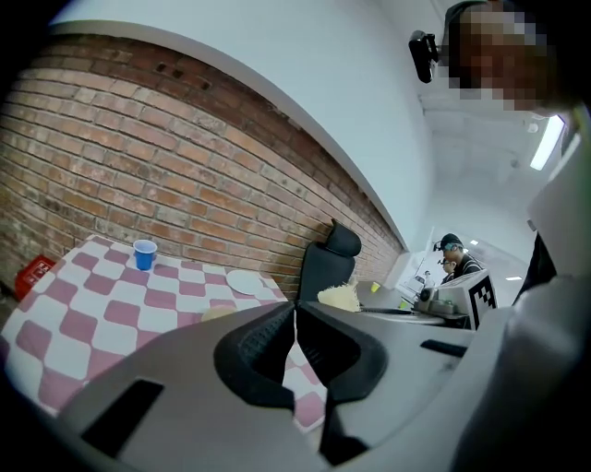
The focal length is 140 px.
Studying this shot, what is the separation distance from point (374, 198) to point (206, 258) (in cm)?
105.7

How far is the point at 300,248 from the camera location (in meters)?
0.808

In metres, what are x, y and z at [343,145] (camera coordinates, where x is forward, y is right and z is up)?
(0.531, 0.215, 0.393)

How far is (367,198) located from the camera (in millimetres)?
1008

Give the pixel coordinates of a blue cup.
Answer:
[144, 254]

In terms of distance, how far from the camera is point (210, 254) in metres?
0.539

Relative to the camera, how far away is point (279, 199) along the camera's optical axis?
62.7 centimetres

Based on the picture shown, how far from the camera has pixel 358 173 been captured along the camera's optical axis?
67.2cm

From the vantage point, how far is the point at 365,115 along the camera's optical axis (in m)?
0.528

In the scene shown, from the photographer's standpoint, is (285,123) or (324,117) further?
(285,123)

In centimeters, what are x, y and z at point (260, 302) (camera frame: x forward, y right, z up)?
(49.0, -12.7, -25.7)

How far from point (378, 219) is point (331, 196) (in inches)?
28.84

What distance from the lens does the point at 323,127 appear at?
45.2cm

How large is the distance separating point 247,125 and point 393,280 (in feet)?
9.660

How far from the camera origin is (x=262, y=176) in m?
0.549

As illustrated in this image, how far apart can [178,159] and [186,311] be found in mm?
481

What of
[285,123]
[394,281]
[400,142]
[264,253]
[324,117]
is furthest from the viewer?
[394,281]

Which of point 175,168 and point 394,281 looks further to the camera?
point 394,281
